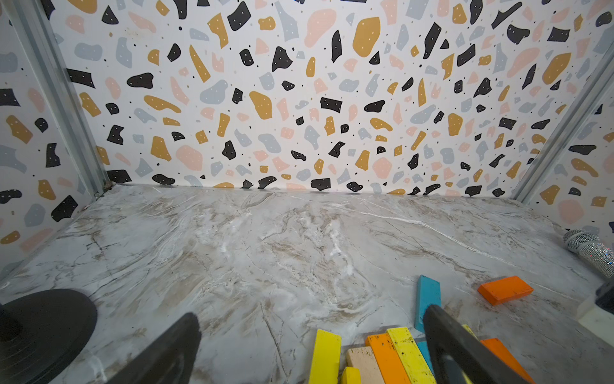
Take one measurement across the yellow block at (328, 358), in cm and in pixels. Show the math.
Actual size ≈ 3.0 cm
Edge pixels: (312, 356), (339, 360)
Apparent size = √((339 − 312)² + (360 − 356)²) = 27 px
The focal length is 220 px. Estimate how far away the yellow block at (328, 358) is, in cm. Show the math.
Depth = focal length × actual size ÷ apparent size = 220 × 3.0 ÷ 27 = 24.4 cm
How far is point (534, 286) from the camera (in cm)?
38.4
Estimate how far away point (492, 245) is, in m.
0.47
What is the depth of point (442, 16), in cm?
44.8
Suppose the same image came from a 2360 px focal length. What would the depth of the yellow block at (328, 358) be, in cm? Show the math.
Depth = focal length × actual size ÷ apparent size = 2360 × 3.0 ÷ 27 = 262.2 cm
